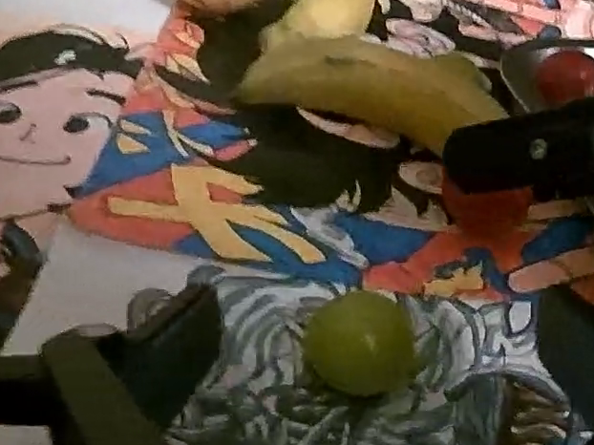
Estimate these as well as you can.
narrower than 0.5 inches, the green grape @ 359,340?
No
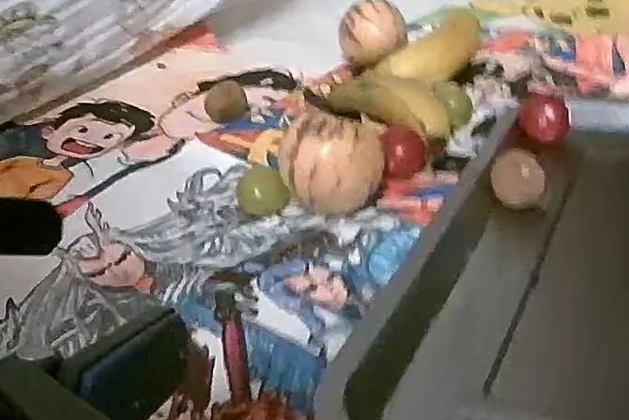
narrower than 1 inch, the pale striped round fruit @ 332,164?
No
